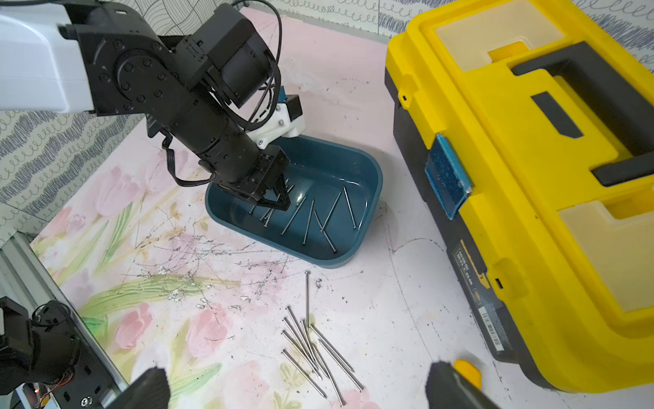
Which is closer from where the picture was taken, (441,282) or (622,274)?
(622,274)

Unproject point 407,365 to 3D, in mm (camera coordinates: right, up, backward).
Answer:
(94, -181, -347)

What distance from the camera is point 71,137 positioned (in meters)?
0.54

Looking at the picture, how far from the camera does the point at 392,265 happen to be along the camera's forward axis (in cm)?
40.0

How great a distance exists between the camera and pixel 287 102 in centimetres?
36.9

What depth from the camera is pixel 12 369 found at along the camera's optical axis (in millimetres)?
290

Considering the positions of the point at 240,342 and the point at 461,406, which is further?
the point at 240,342

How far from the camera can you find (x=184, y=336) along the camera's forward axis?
38.9cm

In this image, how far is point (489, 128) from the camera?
26.3 cm

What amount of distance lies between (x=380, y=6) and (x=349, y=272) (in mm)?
479

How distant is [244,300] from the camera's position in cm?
40.2

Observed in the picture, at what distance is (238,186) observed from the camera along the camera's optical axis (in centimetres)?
33.4

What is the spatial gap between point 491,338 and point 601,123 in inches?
8.35

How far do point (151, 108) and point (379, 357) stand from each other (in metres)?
0.35

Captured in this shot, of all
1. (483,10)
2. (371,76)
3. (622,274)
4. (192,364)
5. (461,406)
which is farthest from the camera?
(371,76)

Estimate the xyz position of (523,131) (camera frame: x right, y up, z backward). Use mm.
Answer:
(158, 54, -256)

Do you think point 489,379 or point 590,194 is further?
point 489,379

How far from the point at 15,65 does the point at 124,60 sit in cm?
6.2

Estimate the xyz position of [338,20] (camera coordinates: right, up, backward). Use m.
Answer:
(0.021, 0.374, -0.647)

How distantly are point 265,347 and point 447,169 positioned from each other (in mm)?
302

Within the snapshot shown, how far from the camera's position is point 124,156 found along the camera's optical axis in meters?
0.56

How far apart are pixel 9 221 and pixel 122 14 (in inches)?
23.13

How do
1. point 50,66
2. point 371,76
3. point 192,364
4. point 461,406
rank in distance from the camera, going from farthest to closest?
1. point 371,76
2. point 192,364
3. point 50,66
4. point 461,406
